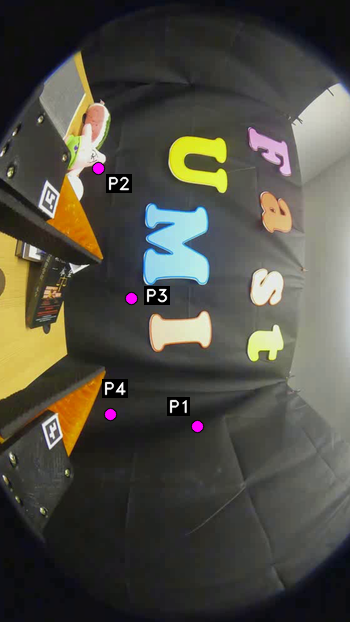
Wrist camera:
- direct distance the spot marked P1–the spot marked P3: 0.651 m
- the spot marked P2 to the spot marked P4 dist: 1.112 m
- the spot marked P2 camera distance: 0.728 m
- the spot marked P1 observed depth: 0.801 m
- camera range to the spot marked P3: 0.865 m
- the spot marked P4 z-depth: 0.772 m
